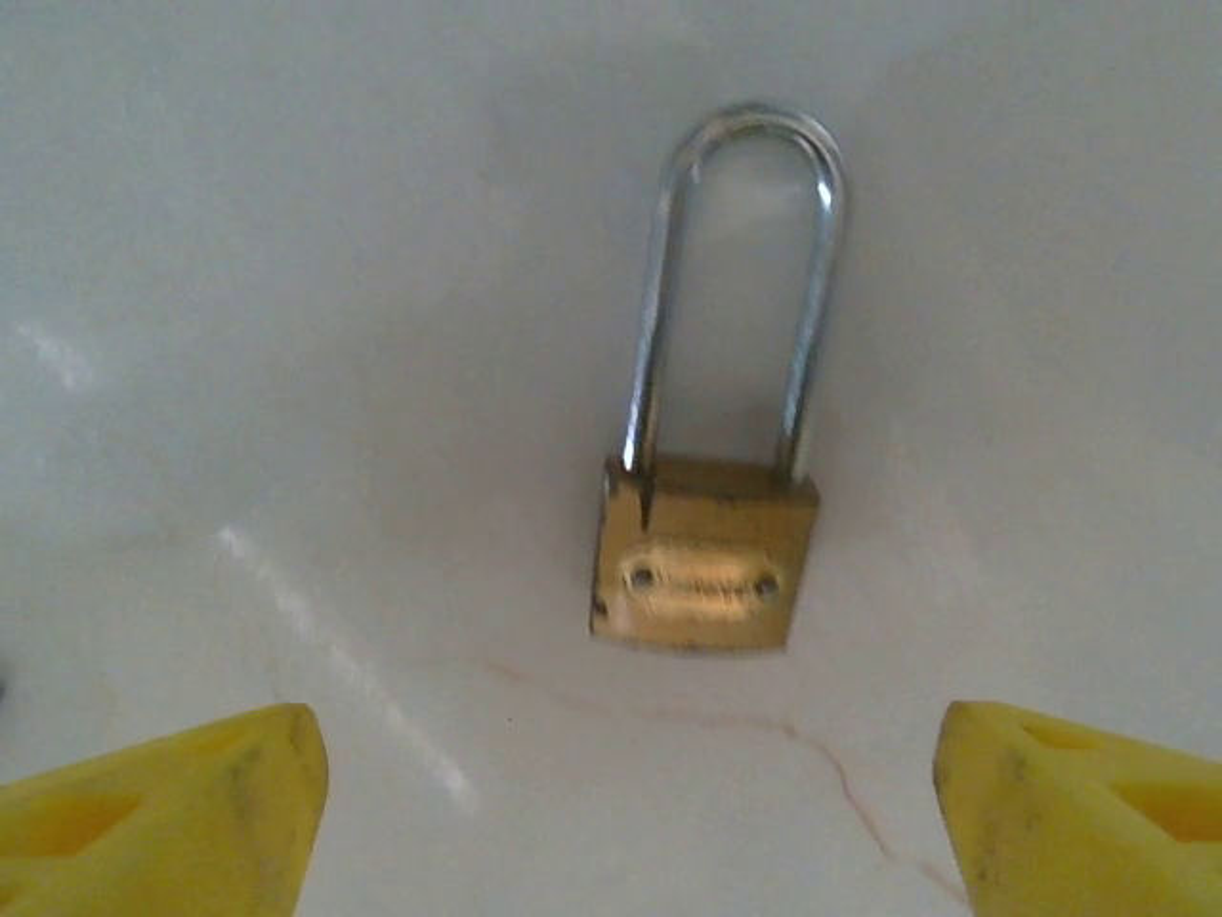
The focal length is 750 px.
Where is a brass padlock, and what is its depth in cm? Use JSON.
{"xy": [701, 535], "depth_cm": 10.3}
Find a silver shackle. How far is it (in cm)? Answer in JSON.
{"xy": [749, 119], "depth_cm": 9.4}
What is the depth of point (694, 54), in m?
0.091
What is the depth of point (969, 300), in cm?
10.3
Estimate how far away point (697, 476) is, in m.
0.106
